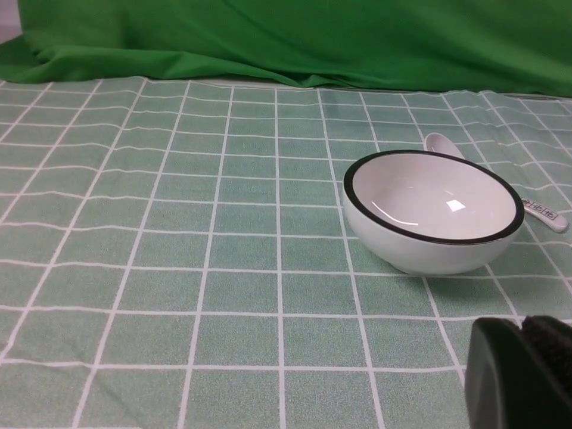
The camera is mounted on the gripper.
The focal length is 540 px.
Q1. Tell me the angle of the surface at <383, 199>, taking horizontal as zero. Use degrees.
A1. About 38°

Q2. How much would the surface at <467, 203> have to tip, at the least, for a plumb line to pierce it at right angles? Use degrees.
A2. About 44°

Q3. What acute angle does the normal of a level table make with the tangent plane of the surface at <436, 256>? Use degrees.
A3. About 14°

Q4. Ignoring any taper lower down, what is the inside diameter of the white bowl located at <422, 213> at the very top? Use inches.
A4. About 4.1 inches

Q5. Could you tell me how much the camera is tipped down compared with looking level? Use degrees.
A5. About 34°

